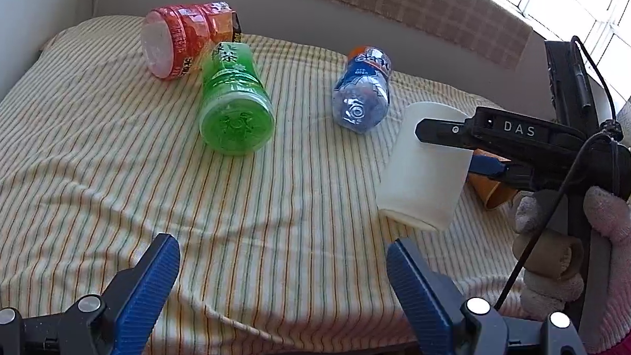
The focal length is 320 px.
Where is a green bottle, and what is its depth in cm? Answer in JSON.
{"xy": [237, 122], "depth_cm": 26.0}
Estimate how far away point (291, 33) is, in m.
0.561
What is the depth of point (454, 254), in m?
0.259
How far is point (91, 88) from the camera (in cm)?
29.7
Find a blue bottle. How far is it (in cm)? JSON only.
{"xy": [360, 98], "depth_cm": 31.4}
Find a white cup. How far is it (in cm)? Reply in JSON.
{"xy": [424, 178], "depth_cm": 22.8}
